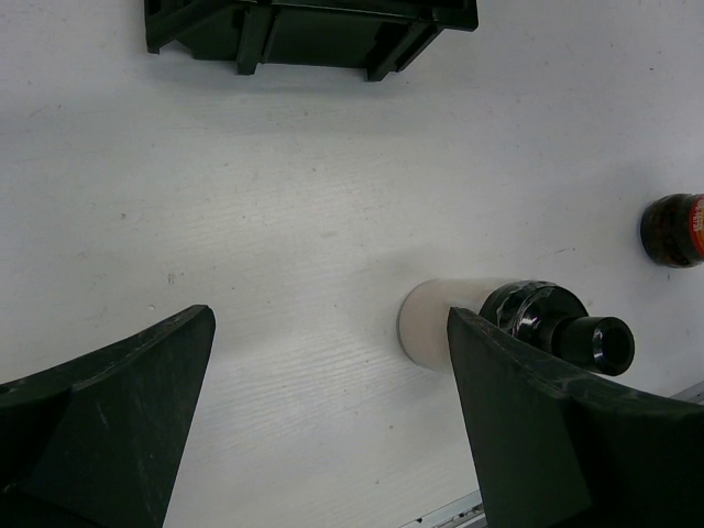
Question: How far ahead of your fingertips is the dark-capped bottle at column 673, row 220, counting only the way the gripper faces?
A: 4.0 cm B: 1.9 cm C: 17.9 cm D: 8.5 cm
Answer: C

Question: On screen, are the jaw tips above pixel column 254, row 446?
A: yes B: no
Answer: A

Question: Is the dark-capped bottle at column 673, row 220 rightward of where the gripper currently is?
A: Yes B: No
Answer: A

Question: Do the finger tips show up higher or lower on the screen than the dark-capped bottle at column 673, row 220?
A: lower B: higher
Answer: A

